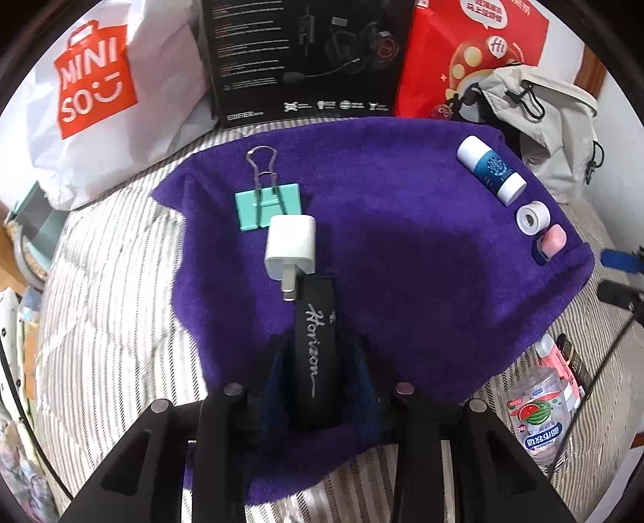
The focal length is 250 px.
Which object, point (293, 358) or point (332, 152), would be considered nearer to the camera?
point (293, 358)

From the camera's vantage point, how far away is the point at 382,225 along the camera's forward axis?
0.546 ft

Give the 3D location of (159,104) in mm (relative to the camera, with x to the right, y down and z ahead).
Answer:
(-143, -157, 145)

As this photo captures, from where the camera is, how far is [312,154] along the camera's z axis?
0.602 feet

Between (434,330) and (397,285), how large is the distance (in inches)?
1.42

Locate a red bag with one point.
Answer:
[474, 52]

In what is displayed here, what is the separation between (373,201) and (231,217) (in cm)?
10.3

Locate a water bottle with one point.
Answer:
[537,423]

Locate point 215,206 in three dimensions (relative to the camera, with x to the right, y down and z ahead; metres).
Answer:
(-0.069, -0.049, 0.150)

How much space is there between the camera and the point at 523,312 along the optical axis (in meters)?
0.14

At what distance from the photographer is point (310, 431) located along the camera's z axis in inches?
4.03

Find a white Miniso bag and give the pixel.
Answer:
(93, 93)

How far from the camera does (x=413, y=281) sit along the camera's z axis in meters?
0.15

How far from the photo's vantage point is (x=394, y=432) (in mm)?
66

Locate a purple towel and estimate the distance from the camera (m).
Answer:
(422, 290), 0.145 m

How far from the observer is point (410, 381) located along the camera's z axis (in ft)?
0.39

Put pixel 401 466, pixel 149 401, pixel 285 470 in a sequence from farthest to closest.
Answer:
pixel 149 401 → pixel 285 470 → pixel 401 466

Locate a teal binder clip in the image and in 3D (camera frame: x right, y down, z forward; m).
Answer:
(269,205), at (-0.032, -0.048, 0.153)

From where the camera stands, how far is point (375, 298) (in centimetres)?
14.1

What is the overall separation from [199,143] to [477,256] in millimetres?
296

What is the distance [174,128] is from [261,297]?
0.20 metres

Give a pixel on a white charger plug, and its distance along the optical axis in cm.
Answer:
(290,248), 12.5 cm

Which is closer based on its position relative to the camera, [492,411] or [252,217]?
[492,411]
